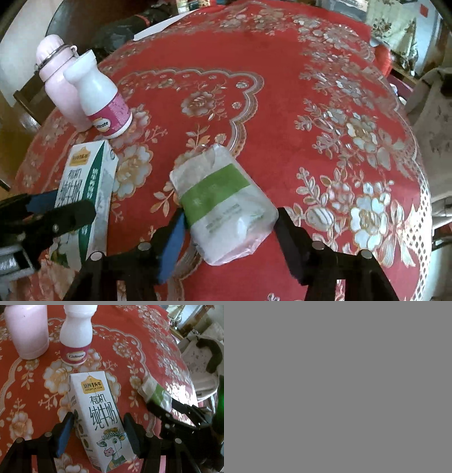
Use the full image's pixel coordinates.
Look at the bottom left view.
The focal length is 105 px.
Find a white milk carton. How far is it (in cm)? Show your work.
Position in the image: (100, 414)
Opposite edges: (76, 427), (118, 412)
Size in pixels = sqrt((118 - 76)^2 + (427 - 412)^2) = 45 px
Physical size: about 5.0 cm
Distance = focal length * physical size / size in pixels = 105 * 5.0 / 45 = 11.7 cm
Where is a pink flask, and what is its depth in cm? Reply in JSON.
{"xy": [26, 323], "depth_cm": 9.0}
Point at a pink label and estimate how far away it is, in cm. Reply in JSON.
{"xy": [75, 355], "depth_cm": 14.4}
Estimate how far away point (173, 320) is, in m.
1.67
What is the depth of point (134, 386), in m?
0.19
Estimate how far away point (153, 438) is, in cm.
7.0
